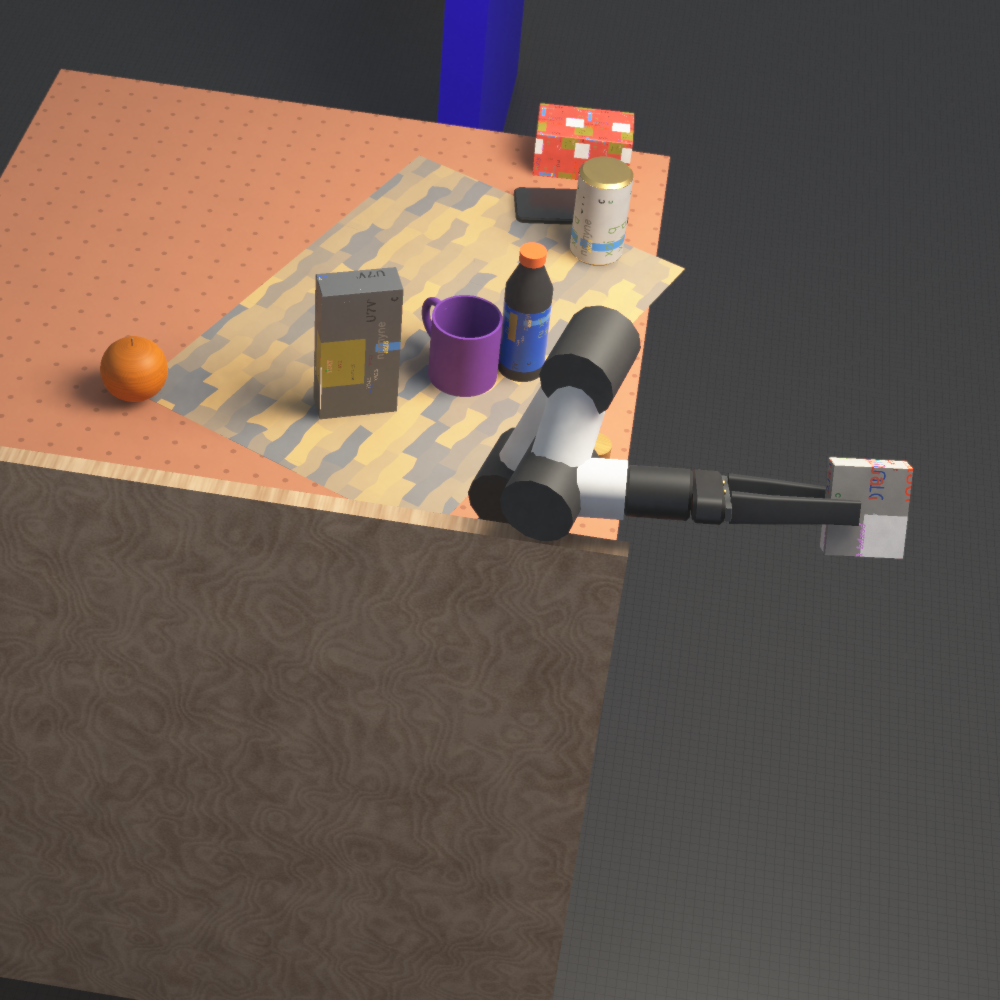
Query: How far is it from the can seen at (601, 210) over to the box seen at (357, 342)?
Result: About 0.41 metres apart.
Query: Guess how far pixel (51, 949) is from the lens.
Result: 2.54 metres or so.
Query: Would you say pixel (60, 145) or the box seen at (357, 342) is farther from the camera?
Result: Pixel (60, 145) is further.
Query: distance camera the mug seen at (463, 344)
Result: About 2.27 metres.
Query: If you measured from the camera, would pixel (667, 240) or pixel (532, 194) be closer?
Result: I'd say pixel (532, 194).
